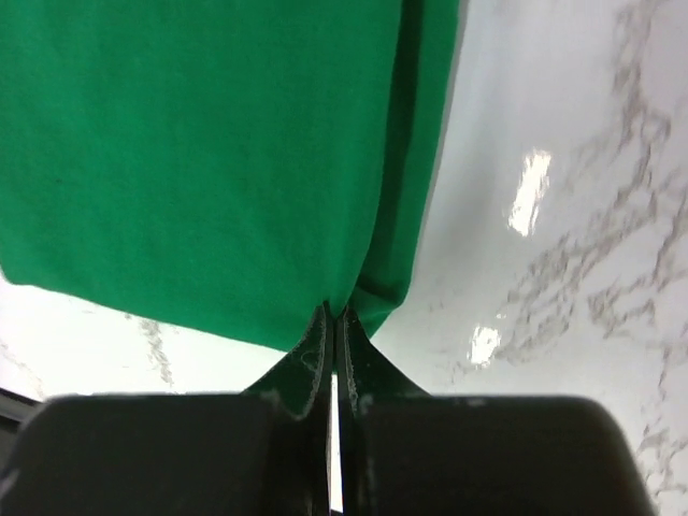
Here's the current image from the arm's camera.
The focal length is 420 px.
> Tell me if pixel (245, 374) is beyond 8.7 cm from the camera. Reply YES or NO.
YES.
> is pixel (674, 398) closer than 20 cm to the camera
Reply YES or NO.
YES.
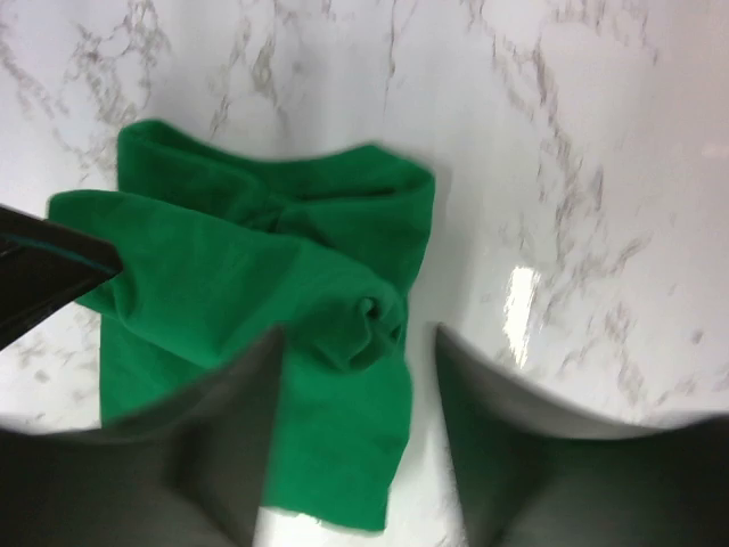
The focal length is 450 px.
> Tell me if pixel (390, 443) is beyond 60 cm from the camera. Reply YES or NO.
NO.
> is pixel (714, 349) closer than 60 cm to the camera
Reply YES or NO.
YES.
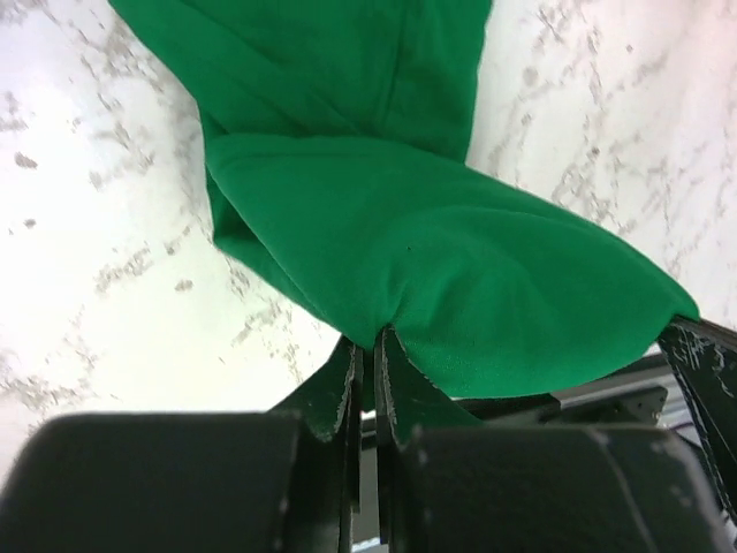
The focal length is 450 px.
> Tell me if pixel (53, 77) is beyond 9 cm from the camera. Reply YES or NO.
YES.
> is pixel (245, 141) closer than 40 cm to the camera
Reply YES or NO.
YES.
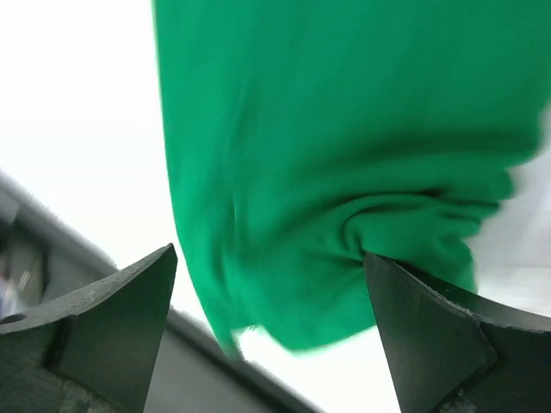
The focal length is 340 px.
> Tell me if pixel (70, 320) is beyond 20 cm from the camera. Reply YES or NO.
NO.
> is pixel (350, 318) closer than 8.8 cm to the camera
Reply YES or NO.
NO.
